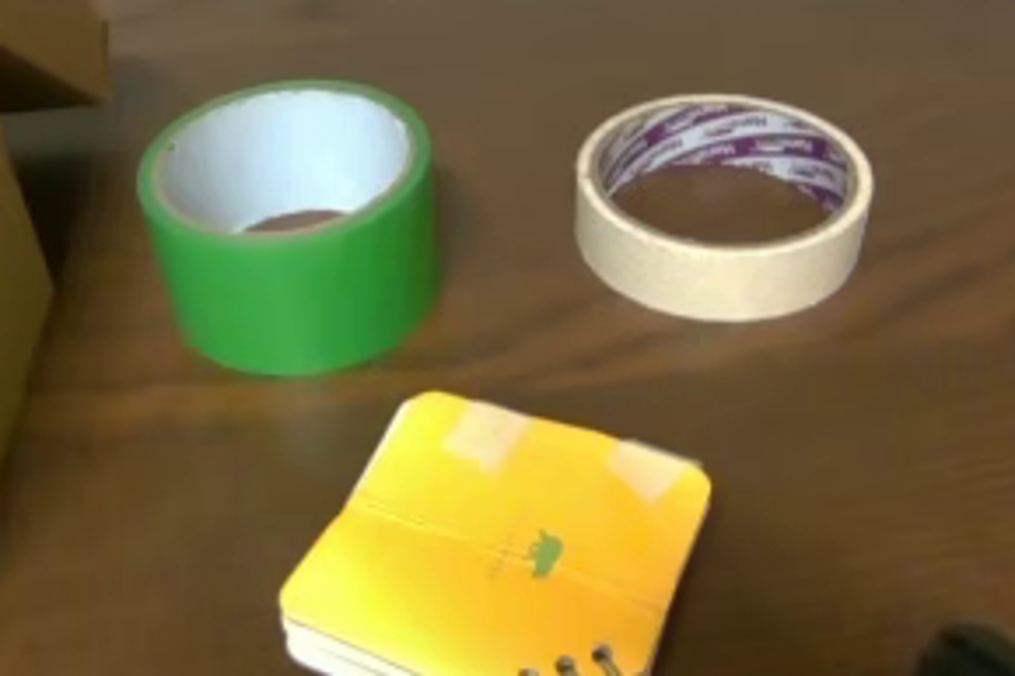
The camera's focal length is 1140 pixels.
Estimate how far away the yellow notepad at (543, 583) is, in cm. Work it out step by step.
Actual size ≈ 7.9 cm
Edge pixels: (337, 515), (659, 622)
Size in pixels = sqrt((659 - 337)^2 + (622 - 515)^2) = 339 px
Distance from the camera = focal length * actual size / size in pixels = 1140 * 7.9 / 339 = 26.6 cm
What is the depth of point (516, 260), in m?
0.373
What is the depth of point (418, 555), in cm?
26.9
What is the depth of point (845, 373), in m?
0.321
